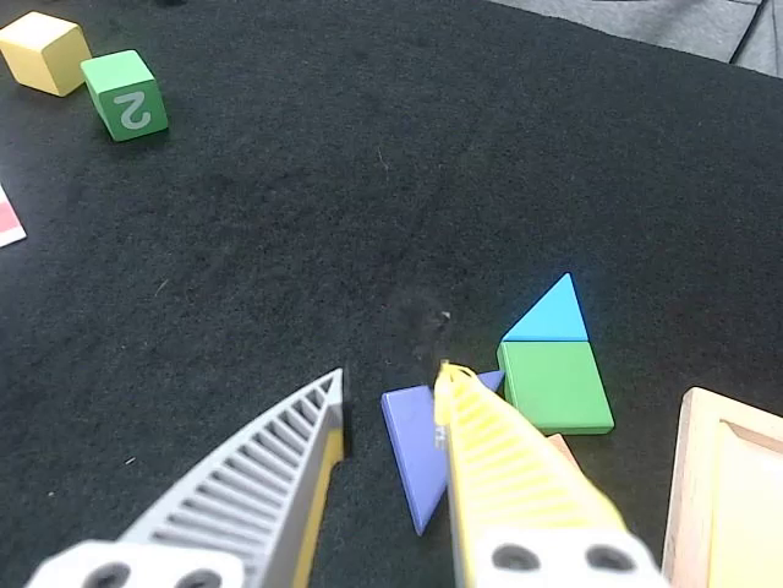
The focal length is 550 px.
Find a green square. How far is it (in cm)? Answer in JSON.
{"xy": [553, 380], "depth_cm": 19.9}
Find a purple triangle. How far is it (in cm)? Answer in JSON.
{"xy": [409, 409], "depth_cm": 18.9}
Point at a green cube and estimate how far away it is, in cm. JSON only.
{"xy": [120, 82], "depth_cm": 25.4}
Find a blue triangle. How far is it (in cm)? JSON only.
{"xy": [553, 319], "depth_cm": 21.5}
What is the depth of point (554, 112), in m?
0.305
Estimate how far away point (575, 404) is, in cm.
19.4
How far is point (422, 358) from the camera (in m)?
0.210
